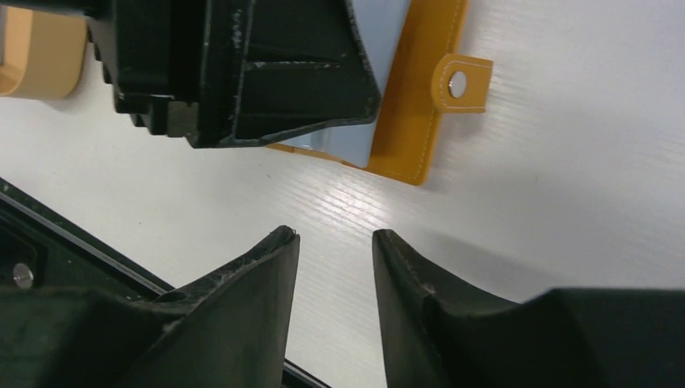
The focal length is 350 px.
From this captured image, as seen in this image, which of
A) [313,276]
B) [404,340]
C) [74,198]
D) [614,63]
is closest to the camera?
[404,340]

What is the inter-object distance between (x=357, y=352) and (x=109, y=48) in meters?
0.220

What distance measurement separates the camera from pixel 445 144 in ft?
0.654

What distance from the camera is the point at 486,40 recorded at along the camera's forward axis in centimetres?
18.5

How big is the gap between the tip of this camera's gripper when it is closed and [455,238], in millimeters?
89

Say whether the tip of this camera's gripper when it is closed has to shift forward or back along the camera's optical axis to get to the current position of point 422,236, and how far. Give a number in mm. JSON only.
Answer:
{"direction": "forward", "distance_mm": 61}

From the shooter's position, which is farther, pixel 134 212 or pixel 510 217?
pixel 134 212

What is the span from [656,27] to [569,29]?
0.112 feet

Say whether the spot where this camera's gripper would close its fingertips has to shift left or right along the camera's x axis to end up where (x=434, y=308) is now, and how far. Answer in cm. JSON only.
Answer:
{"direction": "right", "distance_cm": 2.0}

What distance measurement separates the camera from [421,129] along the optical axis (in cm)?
18.0

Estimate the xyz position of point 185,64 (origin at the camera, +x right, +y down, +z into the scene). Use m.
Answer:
(-0.039, -0.032, 0.087)

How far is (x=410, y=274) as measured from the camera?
0.092 meters

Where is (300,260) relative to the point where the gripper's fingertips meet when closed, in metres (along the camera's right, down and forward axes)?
(-0.025, 0.029, 0.094)

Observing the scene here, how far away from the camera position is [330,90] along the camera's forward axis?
0.417ft

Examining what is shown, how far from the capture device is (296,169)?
0.773ft

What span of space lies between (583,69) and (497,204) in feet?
0.259

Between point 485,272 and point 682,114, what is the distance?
118mm

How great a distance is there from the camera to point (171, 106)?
0.283ft

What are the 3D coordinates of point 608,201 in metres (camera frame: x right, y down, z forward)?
(0.136, 0.005, 0.174)

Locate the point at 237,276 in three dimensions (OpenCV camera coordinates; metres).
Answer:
(-0.026, 0.021, 0.088)

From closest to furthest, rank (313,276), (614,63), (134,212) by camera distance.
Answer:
(614,63) < (313,276) < (134,212)

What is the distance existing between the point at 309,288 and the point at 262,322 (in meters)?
0.163

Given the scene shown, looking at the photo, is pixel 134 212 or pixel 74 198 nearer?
pixel 134 212

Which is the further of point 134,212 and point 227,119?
point 134,212

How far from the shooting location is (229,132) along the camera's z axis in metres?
0.099

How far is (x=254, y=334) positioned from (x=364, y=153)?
4.79 inches

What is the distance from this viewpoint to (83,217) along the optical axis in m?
0.321
